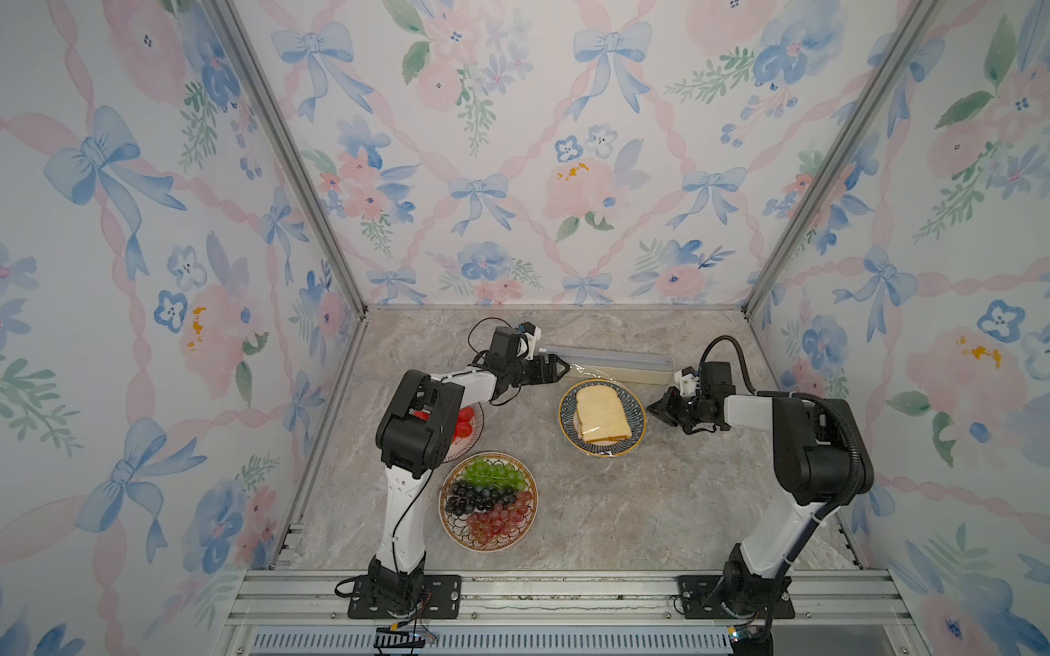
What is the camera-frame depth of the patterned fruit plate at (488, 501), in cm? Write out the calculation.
Edge pixels: (488, 451), (488, 551)
True span ≈ 20.1 cm
Span in pixels = 551 - 451 = 100 px
Focal length ≈ 410 px
Distance = focal length * true span / span in pixels = 410 * 20.1 / 100 = 82.4 cm
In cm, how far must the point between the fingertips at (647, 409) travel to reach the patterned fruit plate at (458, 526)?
51.8
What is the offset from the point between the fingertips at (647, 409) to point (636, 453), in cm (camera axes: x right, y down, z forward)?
-4.6, 9.2, -6.9
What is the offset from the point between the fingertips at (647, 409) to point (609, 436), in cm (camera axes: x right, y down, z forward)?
-11.1, 5.0, -8.5
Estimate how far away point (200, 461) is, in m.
0.66
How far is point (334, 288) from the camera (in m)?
1.15
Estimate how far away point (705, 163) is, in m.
0.94
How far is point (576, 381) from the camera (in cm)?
103.4
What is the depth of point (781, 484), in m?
0.55
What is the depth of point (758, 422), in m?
0.65
